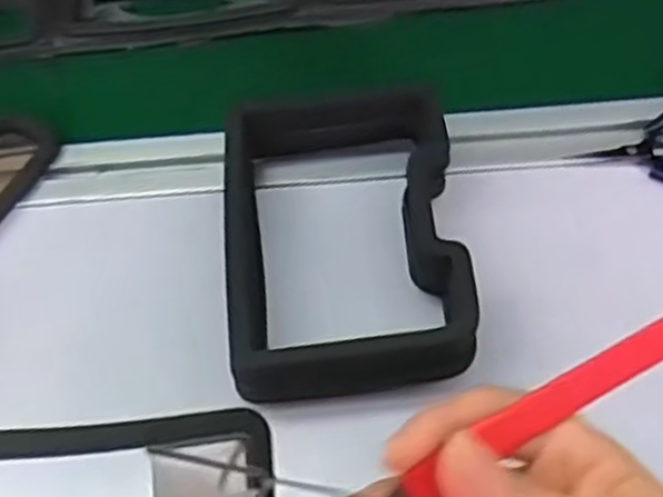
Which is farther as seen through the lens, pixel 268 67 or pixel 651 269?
pixel 268 67

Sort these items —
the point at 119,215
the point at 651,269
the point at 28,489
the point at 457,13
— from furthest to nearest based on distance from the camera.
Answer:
the point at 457,13
the point at 119,215
the point at 651,269
the point at 28,489

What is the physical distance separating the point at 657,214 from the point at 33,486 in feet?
1.03

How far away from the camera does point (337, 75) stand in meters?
0.54

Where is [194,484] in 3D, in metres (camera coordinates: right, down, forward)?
(-0.045, 0.077, 0.287)

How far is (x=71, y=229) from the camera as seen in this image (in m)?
0.46

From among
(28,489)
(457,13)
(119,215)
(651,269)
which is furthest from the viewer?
(457,13)

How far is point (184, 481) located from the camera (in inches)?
11.27

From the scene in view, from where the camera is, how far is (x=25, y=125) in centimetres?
49.1

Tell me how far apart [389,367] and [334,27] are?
235mm

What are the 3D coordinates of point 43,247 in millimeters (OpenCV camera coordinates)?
(-149, -1, 458)

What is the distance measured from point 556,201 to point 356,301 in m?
0.12

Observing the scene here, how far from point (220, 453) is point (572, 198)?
0.763ft

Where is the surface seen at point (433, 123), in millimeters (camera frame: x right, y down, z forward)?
(50, -61, 425)

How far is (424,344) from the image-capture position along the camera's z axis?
388mm

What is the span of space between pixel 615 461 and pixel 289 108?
24.9 centimetres

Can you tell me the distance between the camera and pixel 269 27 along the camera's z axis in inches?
21.00

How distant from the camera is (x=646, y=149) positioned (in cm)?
44.8

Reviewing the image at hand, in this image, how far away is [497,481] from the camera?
239mm

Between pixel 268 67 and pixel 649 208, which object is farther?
pixel 268 67

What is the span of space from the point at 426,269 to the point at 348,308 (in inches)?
1.67

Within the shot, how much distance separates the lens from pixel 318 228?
44.8 centimetres
